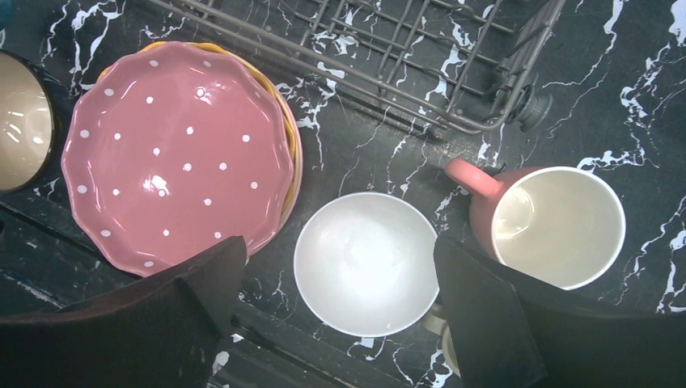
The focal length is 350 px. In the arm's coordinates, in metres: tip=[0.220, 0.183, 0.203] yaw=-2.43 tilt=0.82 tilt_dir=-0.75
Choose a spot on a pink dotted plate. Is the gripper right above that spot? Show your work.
Pink dotted plate: pixel (177, 163)
Spot straight below the gripper: (358, 212)
Gap right in the image ≈ -0.155 m
Gap up in the image ≈ 0.040 m
Image right, in the arm's axes = (cos(yaw), sin(yaw)) = (cos(-2.43), sin(-2.43)) = (-0.757, -0.653)
Image up, in the arm's axes = (-sin(yaw), cos(yaw)) = (0.653, -0.757)
Move = gap right · image right + gap up · image up = -0.155 · (-0.757, -0.653) + 0.040 · (0.653, -0.757) = (0.143, 0.071) m
Target = tip + move = (0.220, 0.183) + (0.143, 0.071) = (0.363, 0.254) m
Length of the move = √(0.143² + 0.071²) = 0.160 m
Lined up (within 0.02 m)? 0.160 ≥ 0.02, so no
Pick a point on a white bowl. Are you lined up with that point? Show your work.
White bowl: pixel (363, 263)
Spot straight below the gripper: (358, 212)
Gap right in the image ≈ 0.003 m
Gap up in the image ≈ -0.041 m
Image right, in the arm's axes = (cos(yaw), sin(yaw)) = (cos(-2.43), sin(-2.43)) = (-0.757, -0.653)
Image up, in the arm's axes = (-sin(yaw), cos(yaw)) = (0.653, -0.757)
Move = gap right · image right + gap up · image up = 0.003 · (-0.757, -0.653) + (-0.041) · (0.653, -0.757) = (-0.029, 0.029) m
Target = tip + move = (0.220, 0.183) + (-0.029, 0.029) = (0.191, 0.212) m
Length of the move = √((-0.029)² + 0.029²) = 0.041 m
Lined up (within 0.02 m)? 0.041 ≥ 0.02, so no
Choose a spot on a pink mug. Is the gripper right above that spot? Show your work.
Pink mug: pixel (546, 212)
Spot straight below the gripper: (358, 212)
Gap right in the image ≈ 0.158 m
Gap up in the image ≈ -0.004 m
Image right, in the arm's axes = (cos(yaw), sin(yaw)) = (cos(-2.43), sin(-2.43)) = (-0.757, -0.653)
Image up, in the arm's axes = (-sin(yaw), cos(yaw)) = (0.653, -0.757)
Move = gap right · image right + gap up · image up = 0.158 · (-0.757, -0.653) + (-0.004) · (0.653, -0.757) = (-0.122, -0.100) m
Target = tip + move = (0.220, 0.183) + (-0.122, -0.100) = (0.098, 0.083) m
Length of the move = √((-0.122)² + (-0.100)²) = 0.158 m
Lined up (within 0.02 m)? 0.158 ≥ 0.02, so no
